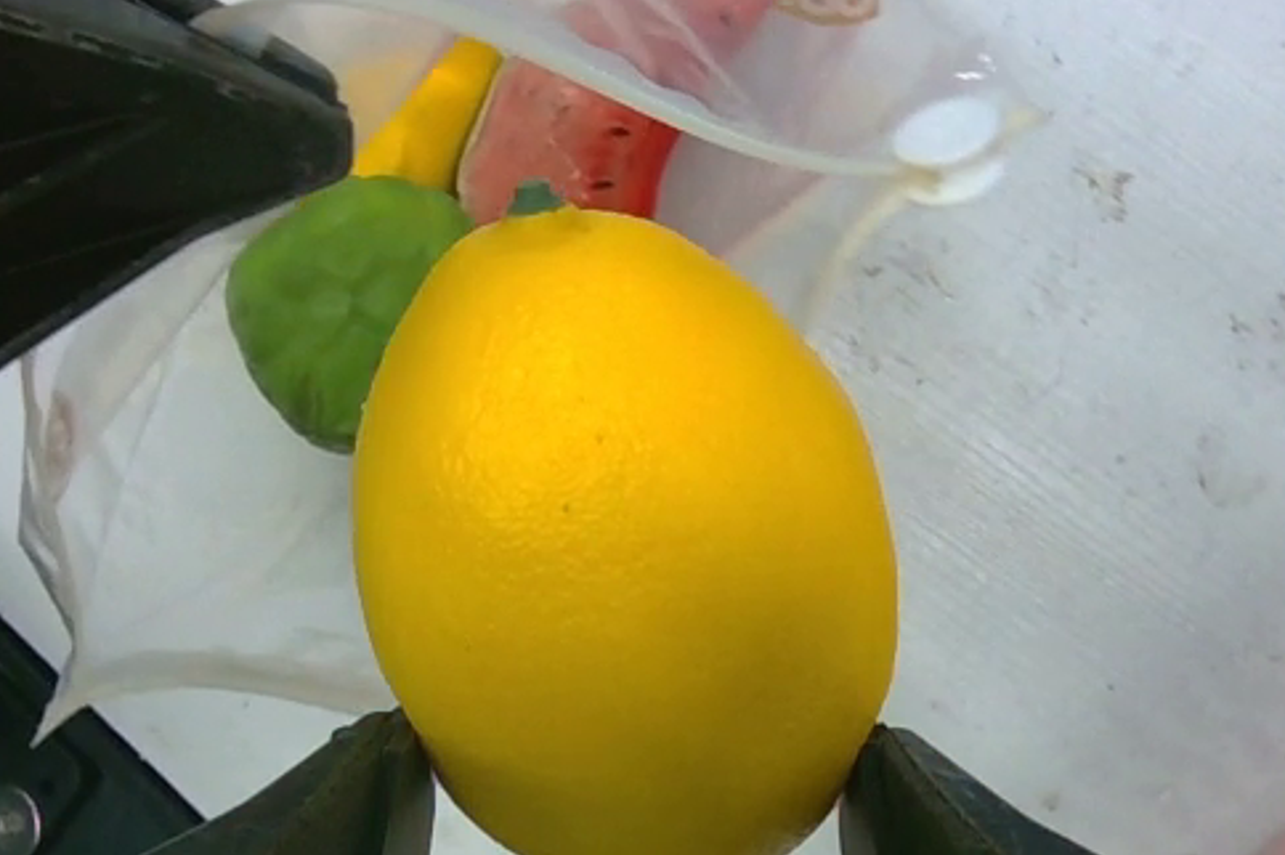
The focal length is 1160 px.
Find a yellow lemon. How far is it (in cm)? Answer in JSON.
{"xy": [622, 540], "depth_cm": 11.5}
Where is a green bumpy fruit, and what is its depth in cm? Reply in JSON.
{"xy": [325, 274], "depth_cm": 29.1}
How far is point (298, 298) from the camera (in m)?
0.294
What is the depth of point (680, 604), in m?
0.116
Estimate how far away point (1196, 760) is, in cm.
34.0
